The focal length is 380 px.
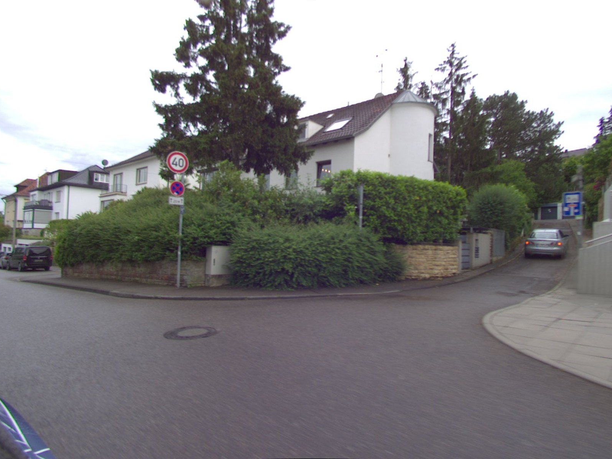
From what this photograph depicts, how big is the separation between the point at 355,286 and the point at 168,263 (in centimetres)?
557

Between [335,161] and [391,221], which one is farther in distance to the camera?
[335,161]

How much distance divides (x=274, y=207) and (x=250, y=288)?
12.9 ft

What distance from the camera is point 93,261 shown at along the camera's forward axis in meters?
15.2

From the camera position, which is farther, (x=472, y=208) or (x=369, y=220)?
(x=472, y=208)

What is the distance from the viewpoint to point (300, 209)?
13394 mm

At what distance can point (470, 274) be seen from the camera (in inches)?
599

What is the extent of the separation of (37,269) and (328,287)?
89.9 feet

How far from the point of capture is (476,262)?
53.9 feet

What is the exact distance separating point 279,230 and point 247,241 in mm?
981

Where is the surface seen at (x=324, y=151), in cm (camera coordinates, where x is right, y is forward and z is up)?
(102, 2084, 415)

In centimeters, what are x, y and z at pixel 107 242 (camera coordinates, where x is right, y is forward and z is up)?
(-735, 1429, -46)

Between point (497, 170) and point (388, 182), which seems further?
point (497, 170)

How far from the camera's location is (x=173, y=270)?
1119 cm

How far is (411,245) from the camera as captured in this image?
1352cm

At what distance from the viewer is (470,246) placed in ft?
53.2

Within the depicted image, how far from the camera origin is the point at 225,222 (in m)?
11.2

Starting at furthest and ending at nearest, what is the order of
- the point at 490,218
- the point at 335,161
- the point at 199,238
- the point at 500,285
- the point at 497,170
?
the point at 497,170, the point at 335,161, the point at 490,218, the point at 500,285, the point at 199,238

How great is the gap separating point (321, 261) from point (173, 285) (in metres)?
4.40

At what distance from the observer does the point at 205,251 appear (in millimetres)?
11142

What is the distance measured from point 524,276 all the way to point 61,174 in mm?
66011

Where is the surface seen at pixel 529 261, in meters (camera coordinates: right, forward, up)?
(11.03, 18.65, -1.54)

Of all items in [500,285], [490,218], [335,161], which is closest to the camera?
[500,285]
